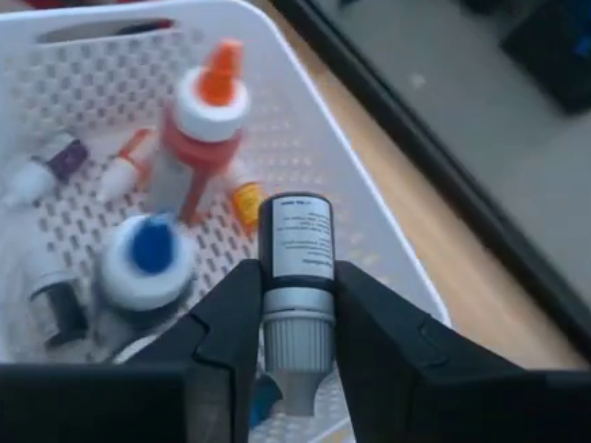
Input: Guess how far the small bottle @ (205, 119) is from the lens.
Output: 0.166 m
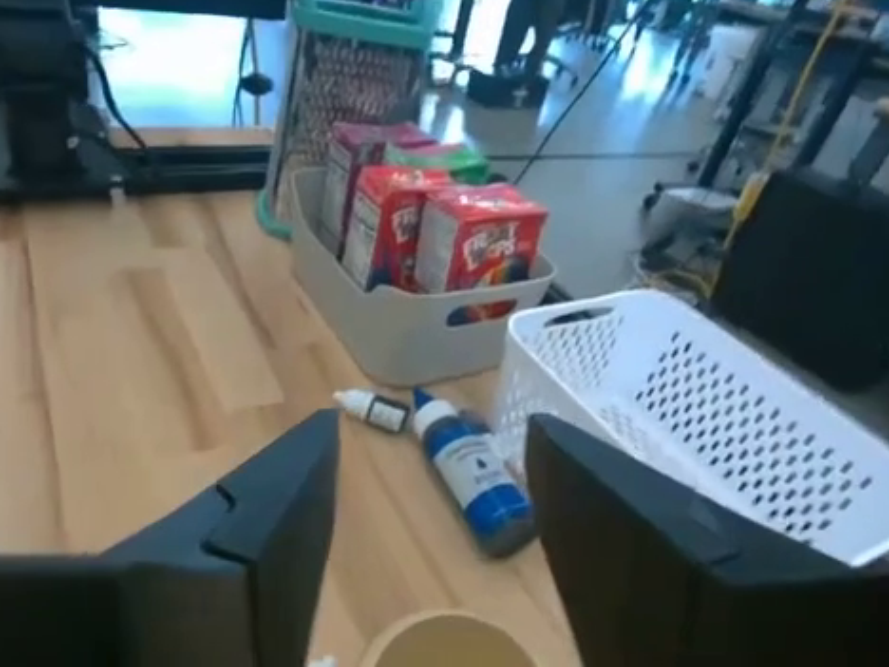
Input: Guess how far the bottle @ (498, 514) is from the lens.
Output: 0.311 m
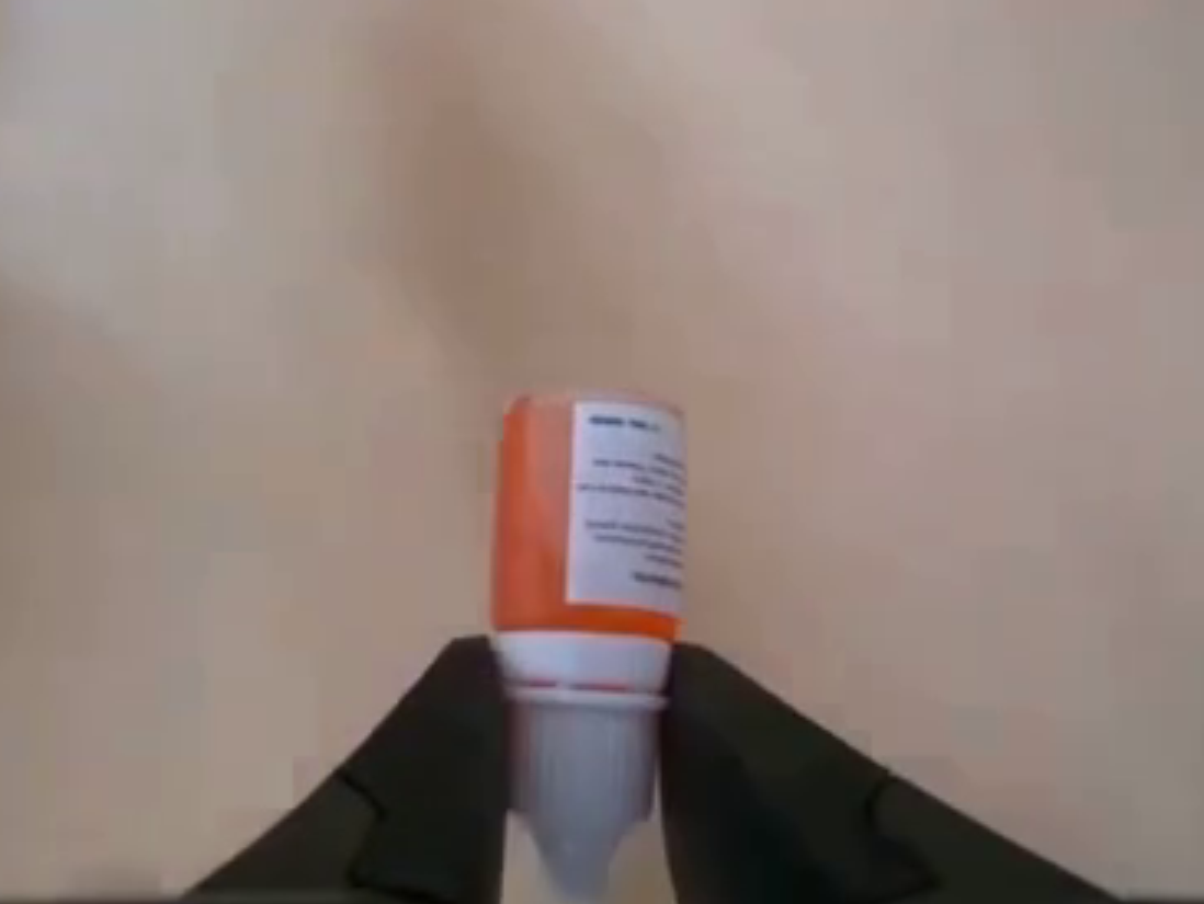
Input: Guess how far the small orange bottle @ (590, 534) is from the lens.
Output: 0.102 m
